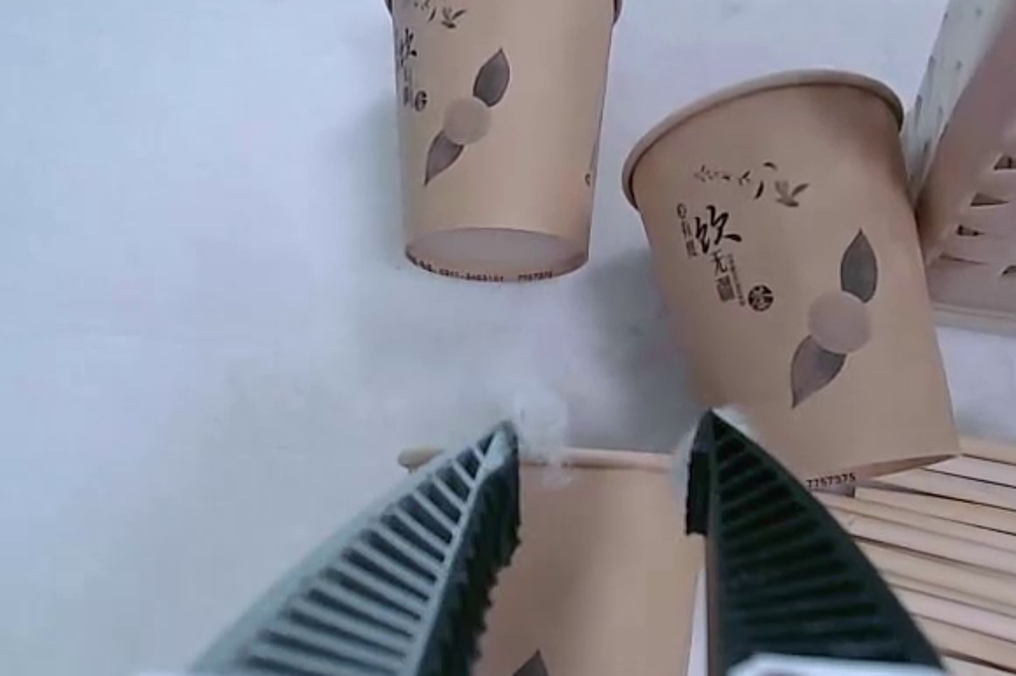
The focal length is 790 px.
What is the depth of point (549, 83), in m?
0.202
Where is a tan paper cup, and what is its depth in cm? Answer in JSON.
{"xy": [503, 2], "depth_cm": 19.8}
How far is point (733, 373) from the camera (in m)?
0.174
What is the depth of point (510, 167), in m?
0.200
